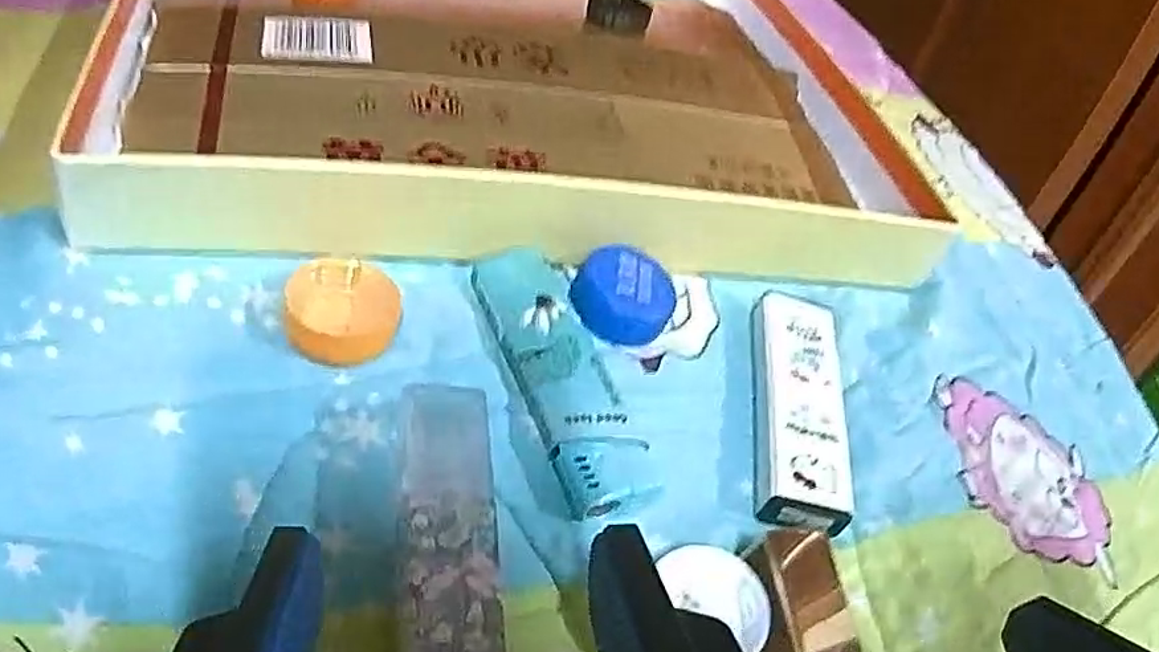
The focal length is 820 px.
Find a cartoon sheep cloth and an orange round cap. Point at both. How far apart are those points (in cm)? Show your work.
Cartoon sheep cloth: pixel (1024, 477), depth: about 22.8 cm
Orange round cap: pixel (339, 304), depth: about 20.8 cm
Offset in the image plane: about 23.2 cm
Depth offset = 22.8 - 20.8 = 2.0 cm
Distance = sqrt(offset in the image plane^2 + depth offset^2) = sqrt(23.2^2 + 2.0^2) = 23.3 cm
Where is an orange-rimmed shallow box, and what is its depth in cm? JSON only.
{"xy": [494, 94], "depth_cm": 29.4}
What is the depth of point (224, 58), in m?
0.279
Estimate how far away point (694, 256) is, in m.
0.250
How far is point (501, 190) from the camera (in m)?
0.218
